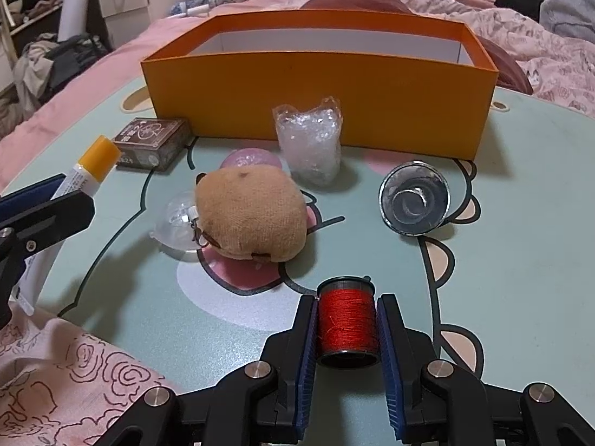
Input: Confirm or deny: the tan plush toy is wider than 0.03 m. Write 1 for yes and 0 for no.
Output: 1
Input: Is the tan plush toy or the red spool the nearer one?
Output: the red spool
